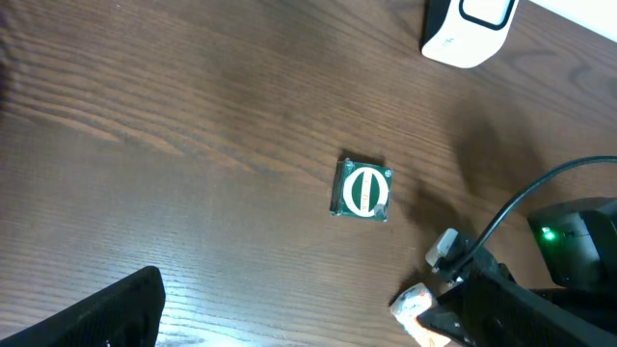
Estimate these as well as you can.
Prompt: Looking at this photo, what's the depth of the point at (1, 143)?
A: 29 centimeters B: 20 centimeters
Response: A: 29 centimeters

Prompt: Find the depth of the point at (280, 162).
A: 24 centimeters B: 53 centimeters C: 36 centimeters D: 16 centimeters
Response: C: 36 centimeters

Prompt: From where this photo was taken, how far away is the point at (403, 234)?
A: 20 centimeters B: 40 centimeters
Response: B: 40 centimeters

Prompt: The point at (238, 187): how much farther than the point at (552, 253)?
A: 9 centimeters B: 28 centimeters C: 16 centimeters D: 49 centimeters
Response: A: 9 centimeters

Prompt: Is the gap between the camera and the point at (228, 318) smaller than 70 centimeters?
A: No B: Yes
Response: B: Yes

Prompt: Tell me how far it is between the point at (228, 318) and the point at (1, 143).
A: 27 centimeters B: 14 centimeters C: 8 centimeters
Response: A: 27 centimeters

Prompt: Any idea how far the point at (403, 234) is from the point at (280, 162)?
A: 18 centimeters B: 10 centimeters C: 32 centimeters
Response: A: 18 centimeters

